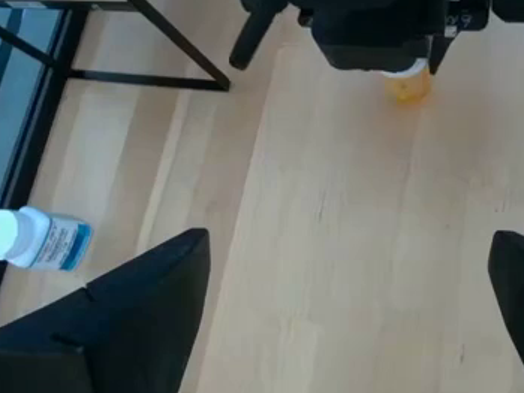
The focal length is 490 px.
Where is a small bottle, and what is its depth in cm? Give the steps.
Pixel: (33, 238)
Edges: (27, 268), (41, 210)
Size in pixels = sqrt((41 - 27)**2 + (268 - 210)**2) = 60 px
Physical size ~ 5.1 cm
Distance from the camera = focal length * physical size / size in pixels = 490 * 5.1 / 60 = 41.6 cm
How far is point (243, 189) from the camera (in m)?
0.435
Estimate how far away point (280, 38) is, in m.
0.463
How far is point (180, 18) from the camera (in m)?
0.504
